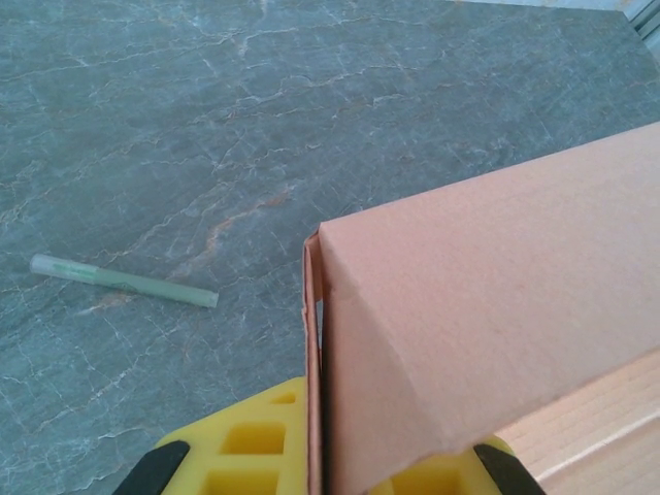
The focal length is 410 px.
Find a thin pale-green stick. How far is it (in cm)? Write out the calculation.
Pixel: (124, 282)
Endpoints: (30, 262), (218, 299)
Span in pixels = √((218 − 30)² + (299 − 262)²) = 192 px
Physical span ≈ 12.2 cm
Depth = focal length × physical span / span in pixels = 410 × 12.2 / 192 = 26.1 cm
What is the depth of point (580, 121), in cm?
47.9
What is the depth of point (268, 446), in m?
0.071
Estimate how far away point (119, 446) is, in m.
0.241
